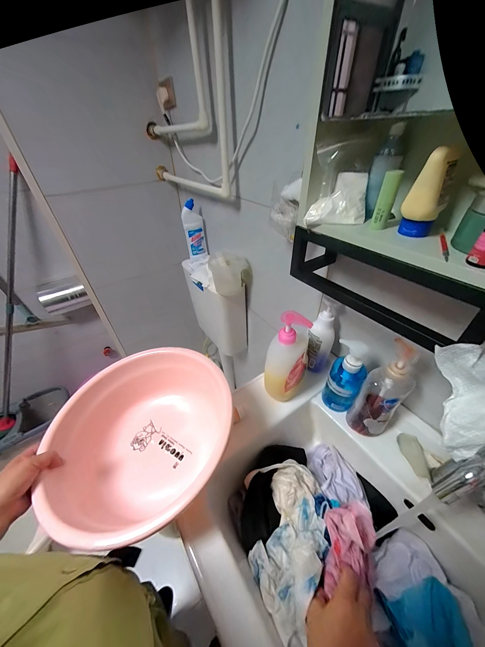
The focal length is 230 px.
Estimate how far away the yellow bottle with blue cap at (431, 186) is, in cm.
29.1
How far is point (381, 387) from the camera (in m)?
0.414
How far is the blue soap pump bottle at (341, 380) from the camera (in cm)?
51.1
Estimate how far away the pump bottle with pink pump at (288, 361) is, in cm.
49.9
